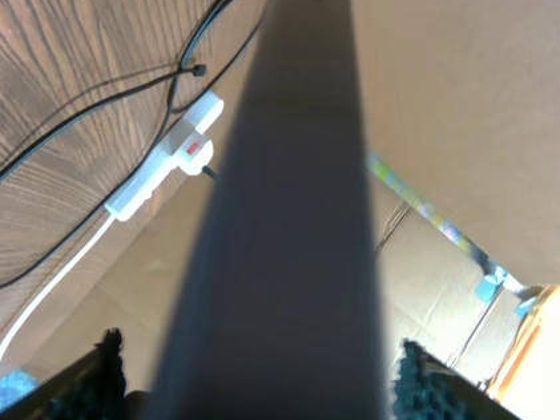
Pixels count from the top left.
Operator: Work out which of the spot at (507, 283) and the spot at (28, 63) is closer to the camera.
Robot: The spot at (28, 63).
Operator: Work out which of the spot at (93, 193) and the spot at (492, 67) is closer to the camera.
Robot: The spot at (93, 193).
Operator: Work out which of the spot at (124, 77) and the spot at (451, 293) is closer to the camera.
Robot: The spot at (124, 77).
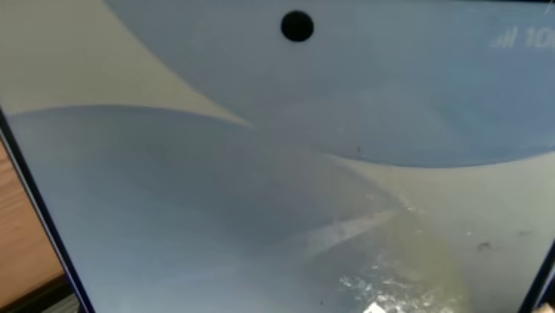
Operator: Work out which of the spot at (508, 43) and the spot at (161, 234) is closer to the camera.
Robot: The spot at (508, 43).
